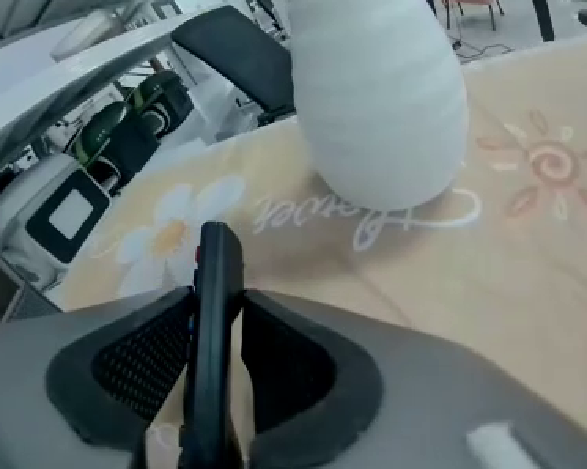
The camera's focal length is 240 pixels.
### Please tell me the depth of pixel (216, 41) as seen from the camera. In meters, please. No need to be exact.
about 0.52 meters

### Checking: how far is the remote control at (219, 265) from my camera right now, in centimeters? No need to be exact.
about 10 centimeters

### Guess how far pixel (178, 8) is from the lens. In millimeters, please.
about 799 millimeters

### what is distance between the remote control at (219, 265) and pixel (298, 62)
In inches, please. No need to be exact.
about 4 inches

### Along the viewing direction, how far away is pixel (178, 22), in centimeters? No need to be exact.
about 57 centimeters

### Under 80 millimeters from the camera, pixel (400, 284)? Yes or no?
no

